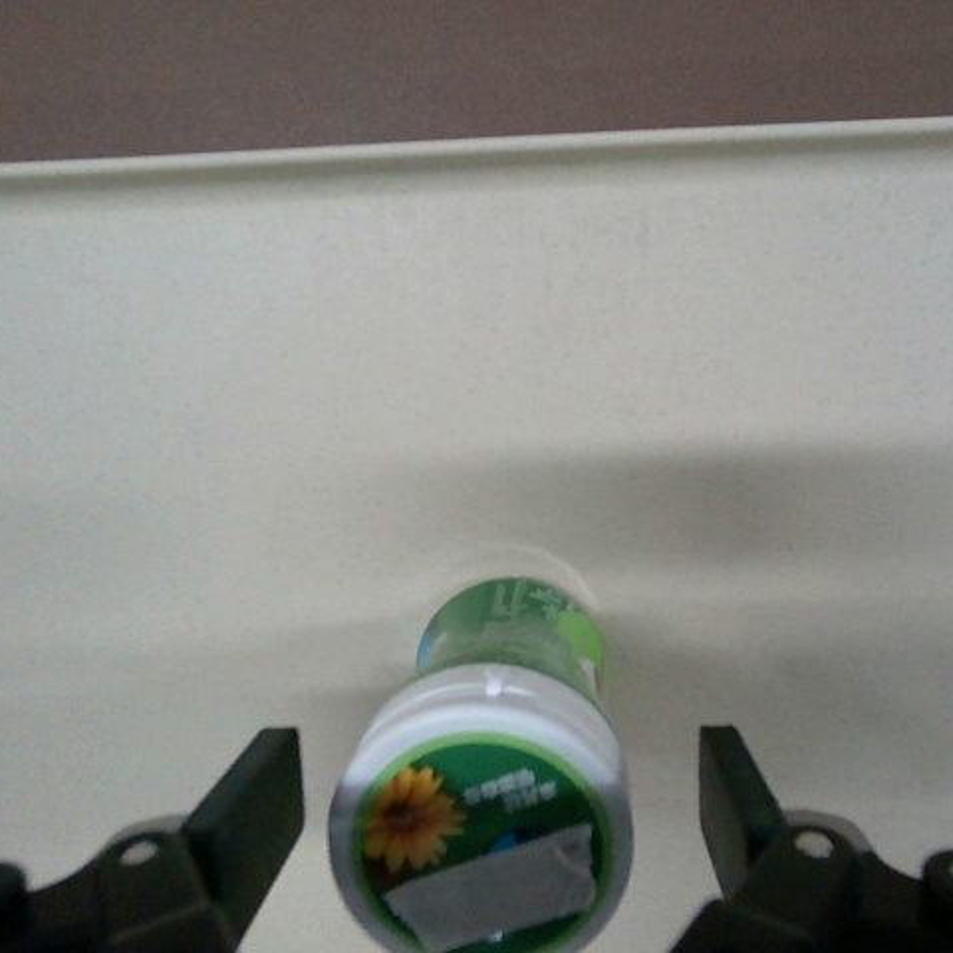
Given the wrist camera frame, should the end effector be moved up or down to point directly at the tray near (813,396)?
up
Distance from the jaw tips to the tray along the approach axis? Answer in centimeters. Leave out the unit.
5.7
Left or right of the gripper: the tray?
right
